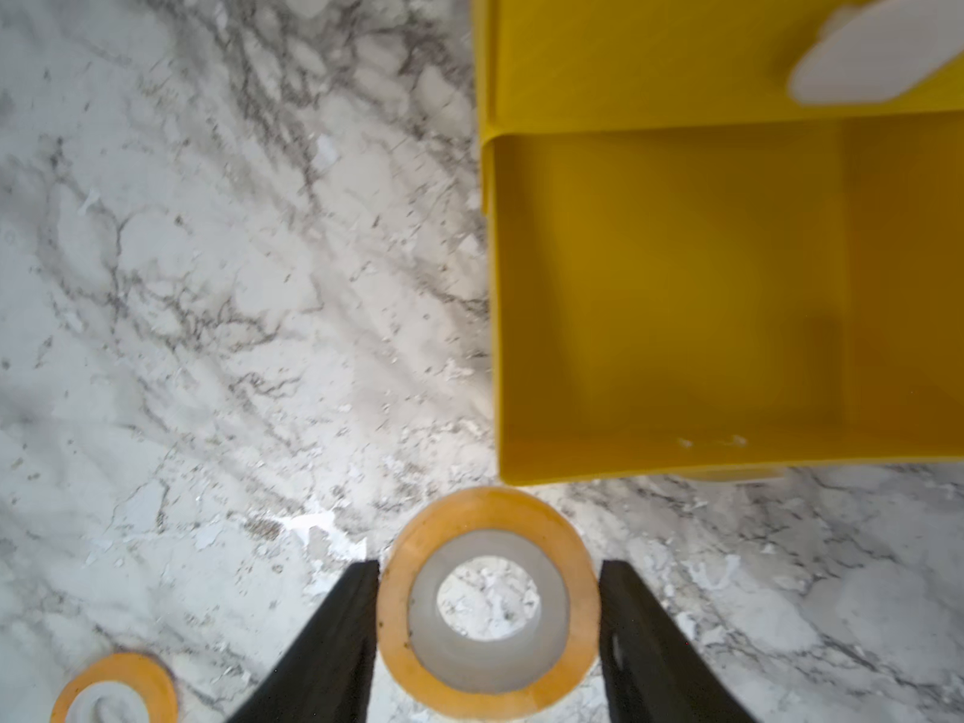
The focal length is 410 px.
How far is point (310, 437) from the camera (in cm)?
20.3
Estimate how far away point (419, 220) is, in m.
0.207
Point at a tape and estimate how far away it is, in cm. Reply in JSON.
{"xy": [123, 681], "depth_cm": 19.1}
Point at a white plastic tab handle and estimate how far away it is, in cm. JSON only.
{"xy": [887, 43], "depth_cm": 9.1}
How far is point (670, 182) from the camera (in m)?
0.205
